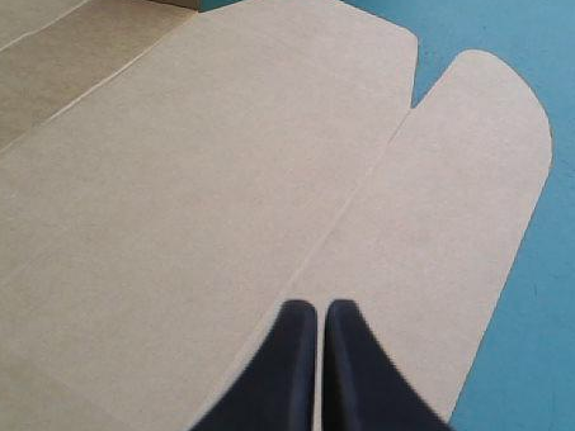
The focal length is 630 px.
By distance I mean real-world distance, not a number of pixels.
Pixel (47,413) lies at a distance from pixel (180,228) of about 115 mm.
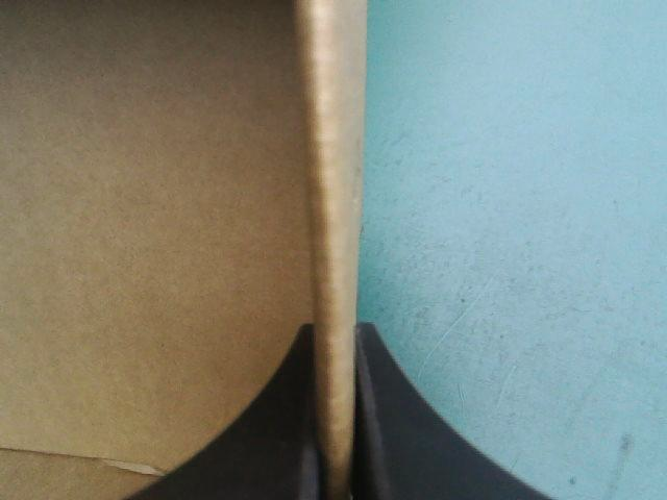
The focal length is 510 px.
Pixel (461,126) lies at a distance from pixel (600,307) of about 149 mm.
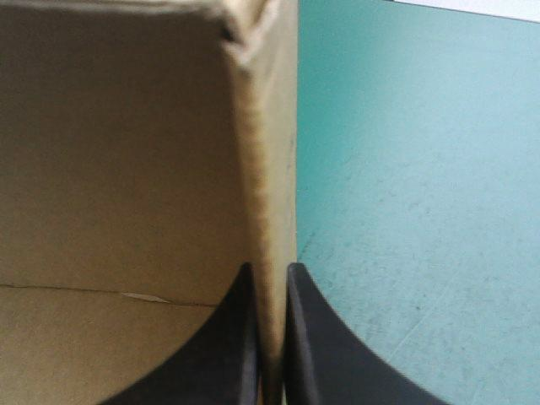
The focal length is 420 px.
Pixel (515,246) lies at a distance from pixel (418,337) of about 91 mm.
